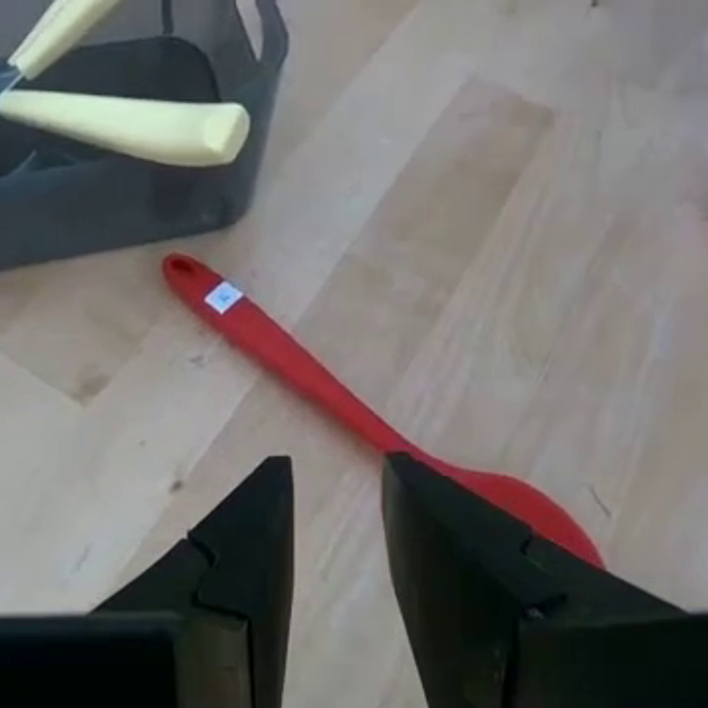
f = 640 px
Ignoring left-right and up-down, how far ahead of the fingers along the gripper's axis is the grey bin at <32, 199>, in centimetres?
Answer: around 13.3 centimetres
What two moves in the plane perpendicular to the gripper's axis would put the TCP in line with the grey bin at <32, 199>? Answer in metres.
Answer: left by 0.095 metres and up by 0.033 metres
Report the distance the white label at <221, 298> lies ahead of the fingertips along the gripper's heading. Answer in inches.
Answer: around 5.7 inches
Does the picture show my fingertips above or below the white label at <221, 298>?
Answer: below
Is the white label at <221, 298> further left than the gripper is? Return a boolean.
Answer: true
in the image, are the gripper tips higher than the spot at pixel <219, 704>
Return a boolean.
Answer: true
